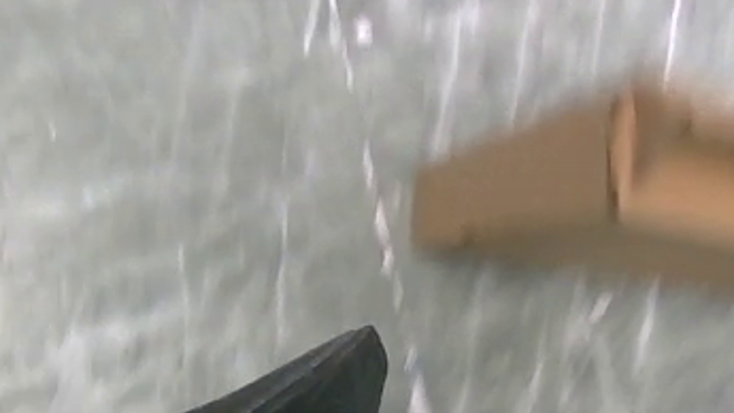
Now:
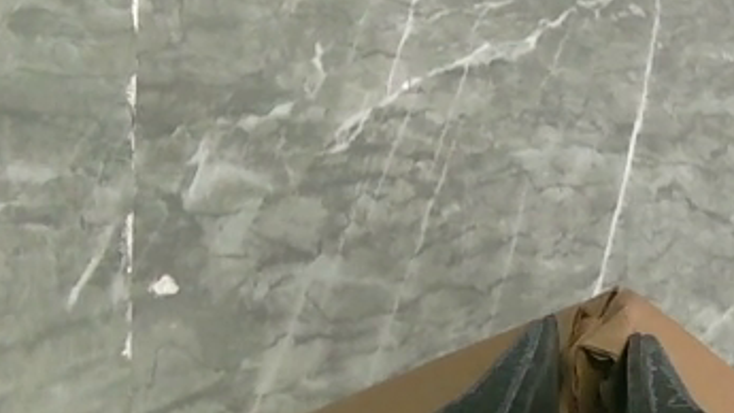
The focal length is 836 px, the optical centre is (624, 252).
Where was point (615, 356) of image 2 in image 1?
moved
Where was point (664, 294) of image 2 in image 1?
[728, 22]
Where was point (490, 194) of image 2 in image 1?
out of view
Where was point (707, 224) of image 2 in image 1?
out of view
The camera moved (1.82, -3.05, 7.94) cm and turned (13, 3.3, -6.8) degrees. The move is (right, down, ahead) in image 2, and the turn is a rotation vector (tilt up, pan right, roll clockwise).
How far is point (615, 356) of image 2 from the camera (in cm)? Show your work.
Match in image 1: it moved, so can't triangulate
Estimated depth ~ 15.2 cm
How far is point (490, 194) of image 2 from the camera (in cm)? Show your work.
Match in image 1: out of view, so can't triangulate
Estimated depth ~ 28.6 cm
